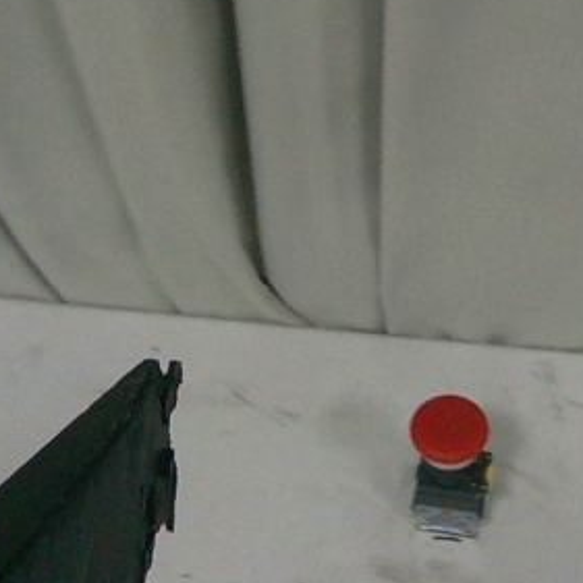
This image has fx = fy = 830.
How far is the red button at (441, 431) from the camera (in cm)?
38.8
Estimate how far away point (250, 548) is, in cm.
42.4
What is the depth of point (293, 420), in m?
0.482
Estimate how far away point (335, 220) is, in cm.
45.3
